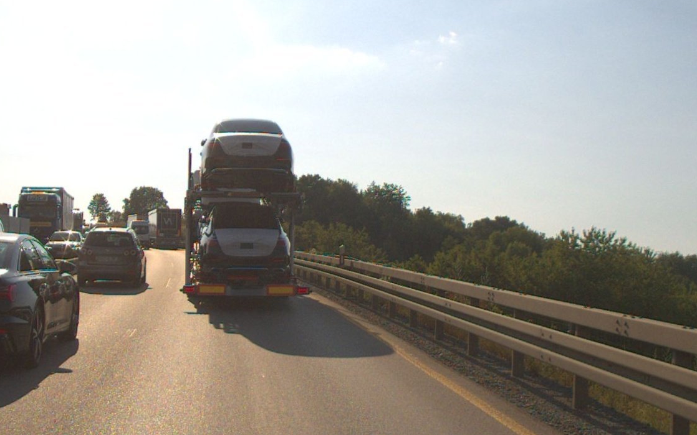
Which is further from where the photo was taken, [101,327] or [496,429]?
[101,327]

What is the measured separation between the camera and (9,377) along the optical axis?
9957 millimetres

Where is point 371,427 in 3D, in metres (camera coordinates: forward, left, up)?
(8.01, -0.18, -1.59)

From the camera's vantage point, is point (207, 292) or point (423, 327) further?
point (207, 292)

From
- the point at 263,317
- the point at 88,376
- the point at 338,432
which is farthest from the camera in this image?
the point at 263,317

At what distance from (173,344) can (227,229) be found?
6.16 m

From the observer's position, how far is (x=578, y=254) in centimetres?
8155

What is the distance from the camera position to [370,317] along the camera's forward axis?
1870cm

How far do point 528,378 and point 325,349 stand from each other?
3.37 meters

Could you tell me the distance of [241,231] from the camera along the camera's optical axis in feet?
64.4

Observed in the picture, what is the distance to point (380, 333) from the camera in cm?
1547

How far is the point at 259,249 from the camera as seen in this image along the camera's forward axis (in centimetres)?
1948

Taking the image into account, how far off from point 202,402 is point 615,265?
242 ft

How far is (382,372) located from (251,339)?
3513 millimetres

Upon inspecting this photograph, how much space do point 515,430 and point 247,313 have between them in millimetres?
11518

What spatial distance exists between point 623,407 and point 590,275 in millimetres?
71593

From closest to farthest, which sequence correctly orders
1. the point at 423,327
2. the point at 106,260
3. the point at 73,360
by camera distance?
the point at 73,360 < the point at 423,327 < the point at 106,260

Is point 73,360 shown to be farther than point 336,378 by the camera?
Yes

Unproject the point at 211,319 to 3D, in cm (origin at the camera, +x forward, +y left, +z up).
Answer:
(1737, 239, -170)

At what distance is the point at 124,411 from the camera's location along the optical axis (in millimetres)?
8410

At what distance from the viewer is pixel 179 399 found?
9.11 m

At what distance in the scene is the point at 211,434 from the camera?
760cm

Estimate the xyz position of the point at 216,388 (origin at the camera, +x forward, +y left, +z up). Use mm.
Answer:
(9804, 1299, -1597)
